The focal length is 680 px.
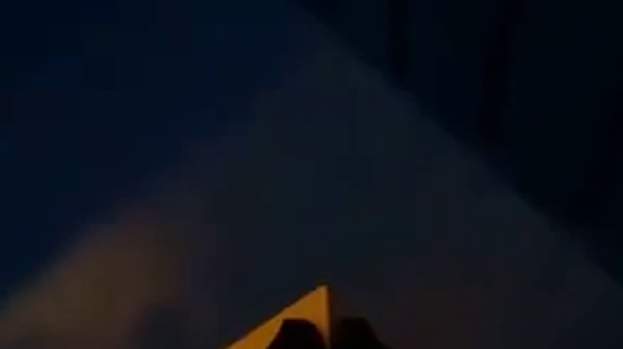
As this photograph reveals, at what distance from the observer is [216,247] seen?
19.5cm

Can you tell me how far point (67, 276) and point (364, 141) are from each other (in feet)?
0.32

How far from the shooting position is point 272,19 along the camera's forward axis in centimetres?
23.0

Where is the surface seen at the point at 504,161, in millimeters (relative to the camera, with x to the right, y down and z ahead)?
(51, -3, 186)

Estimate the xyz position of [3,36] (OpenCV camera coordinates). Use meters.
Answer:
(-0.113, -0.050, 0.245)

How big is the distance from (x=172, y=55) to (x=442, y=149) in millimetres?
95

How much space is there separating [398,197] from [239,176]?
0.05 metres

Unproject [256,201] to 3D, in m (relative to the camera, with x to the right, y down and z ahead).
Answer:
(-0.017, 0.008, 0.200)

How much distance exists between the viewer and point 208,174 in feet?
0.68

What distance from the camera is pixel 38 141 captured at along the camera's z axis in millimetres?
221

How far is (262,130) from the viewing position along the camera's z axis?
21.2 cm

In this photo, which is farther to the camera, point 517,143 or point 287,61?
point 287,61

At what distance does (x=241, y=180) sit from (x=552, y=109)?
90mm

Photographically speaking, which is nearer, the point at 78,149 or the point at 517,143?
the point at 517,143

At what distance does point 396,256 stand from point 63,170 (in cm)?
10.9

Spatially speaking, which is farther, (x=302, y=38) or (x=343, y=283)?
(x=302, y=38)

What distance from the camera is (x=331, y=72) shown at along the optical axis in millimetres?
218

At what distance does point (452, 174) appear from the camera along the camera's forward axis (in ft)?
0.64

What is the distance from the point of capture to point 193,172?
0.682 feet

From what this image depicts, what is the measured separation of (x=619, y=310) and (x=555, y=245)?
0.87 inches

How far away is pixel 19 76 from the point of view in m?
0.23
